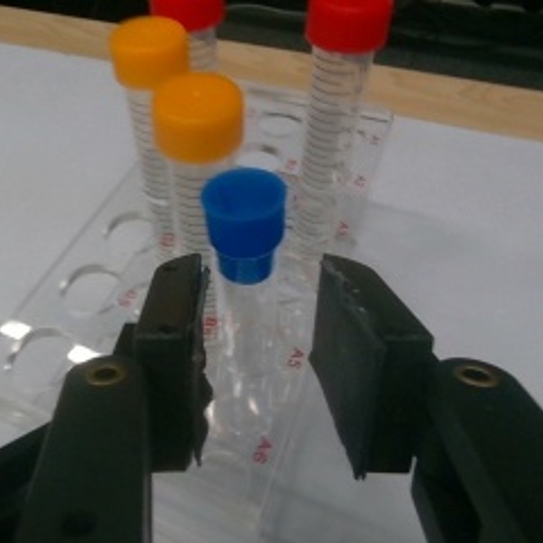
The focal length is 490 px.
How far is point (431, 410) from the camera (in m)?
0.070
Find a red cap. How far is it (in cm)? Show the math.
Pixel: (347, 23)
Opposite edges: (306, 27), (388, 27)
Size in the image = 388 - 306 = 82 px
True size ≈ 2.0 cm
Depth = focal length · true size / size in the image = 490 · 2.0 / 82 = 12.0 cm
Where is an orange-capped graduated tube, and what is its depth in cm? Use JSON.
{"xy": [148, 39], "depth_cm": 12.5}
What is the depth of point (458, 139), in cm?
29.1
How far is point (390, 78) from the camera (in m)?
0.374
